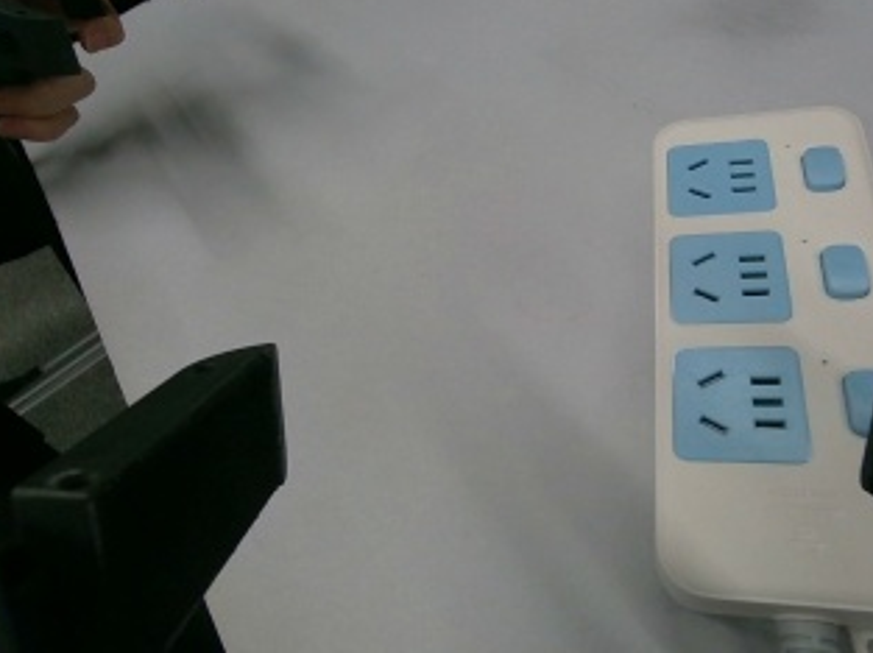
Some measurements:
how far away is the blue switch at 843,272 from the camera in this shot About 175 millimetres.
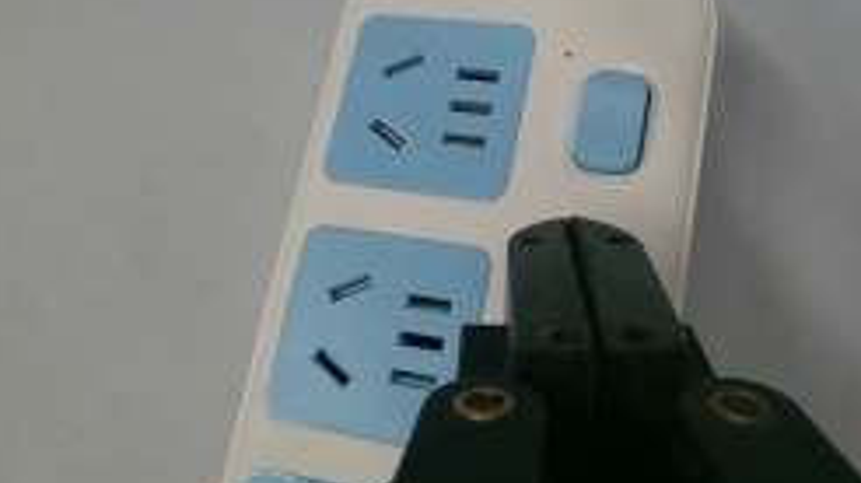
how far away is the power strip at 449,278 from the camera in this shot About 127 millimetres.
